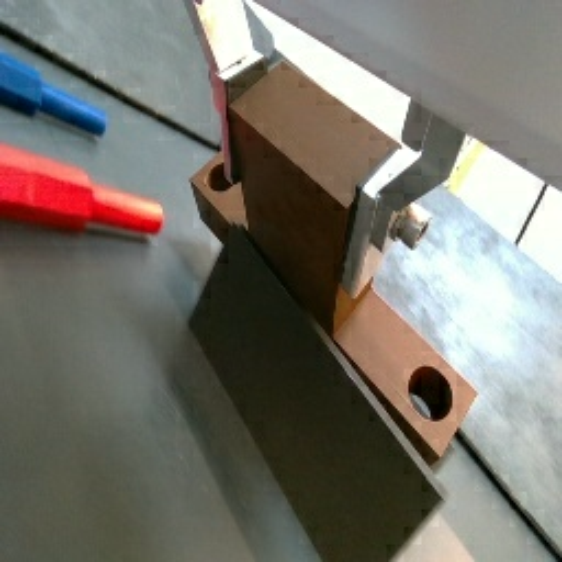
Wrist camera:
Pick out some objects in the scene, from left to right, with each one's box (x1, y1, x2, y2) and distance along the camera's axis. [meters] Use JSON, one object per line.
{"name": "red plastic peg", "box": [0, 145, 162, 233], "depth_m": 0.148}
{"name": "blue plastic peg", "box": [0, 53, 108, 136], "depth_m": 0.213}

